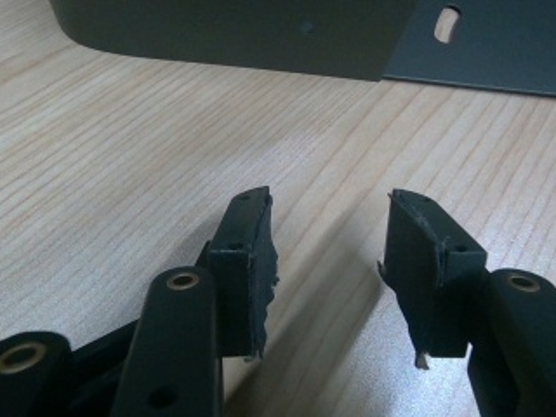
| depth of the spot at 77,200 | 11.3 cm. |
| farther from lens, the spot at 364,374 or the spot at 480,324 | The spot at 364,374. |
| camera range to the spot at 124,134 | 12.3 cm. |
